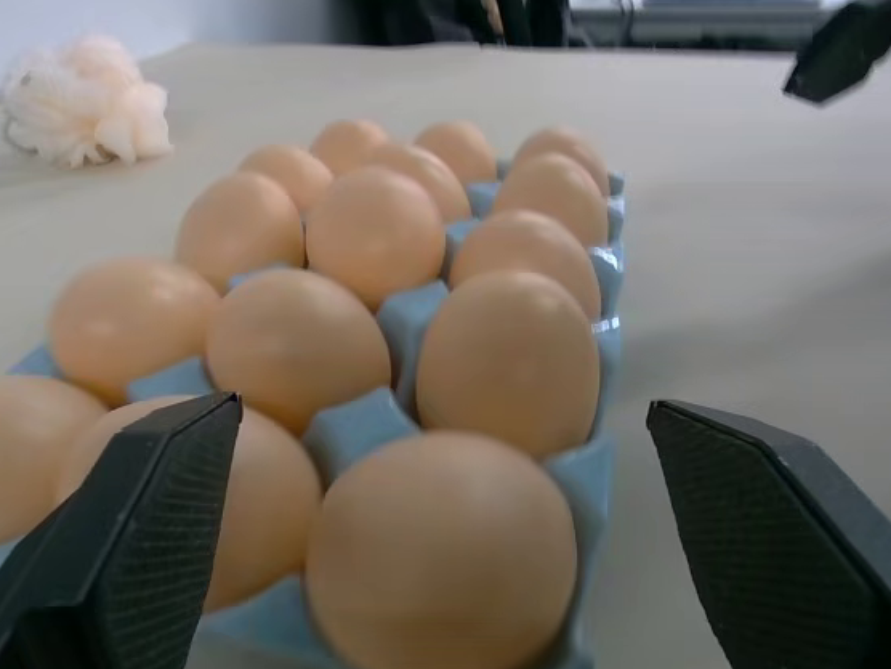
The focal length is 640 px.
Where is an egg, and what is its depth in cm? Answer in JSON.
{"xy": [443, 552], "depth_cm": 9.1}
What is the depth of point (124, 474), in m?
0.069
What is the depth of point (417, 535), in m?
0.093
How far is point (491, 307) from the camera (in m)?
0.139
